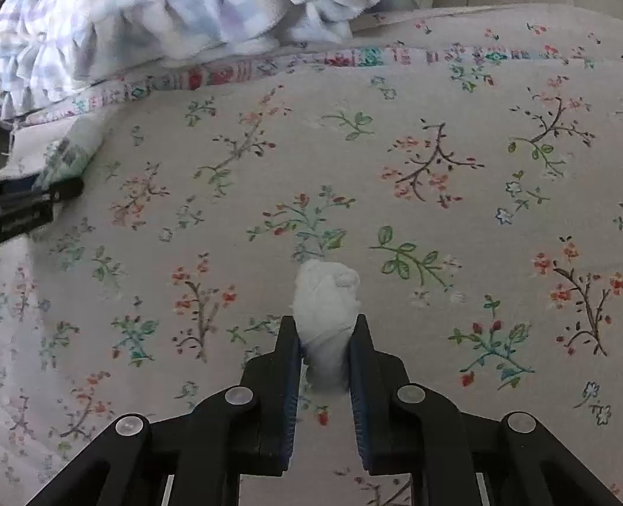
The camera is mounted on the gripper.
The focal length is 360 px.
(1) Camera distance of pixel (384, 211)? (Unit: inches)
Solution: Roughly 7.1 in.
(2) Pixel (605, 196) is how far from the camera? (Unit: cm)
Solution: About 14.7 cm from the camera.
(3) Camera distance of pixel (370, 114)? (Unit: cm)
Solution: Approximately 20.6 cm.
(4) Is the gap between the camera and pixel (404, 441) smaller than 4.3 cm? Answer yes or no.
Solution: No
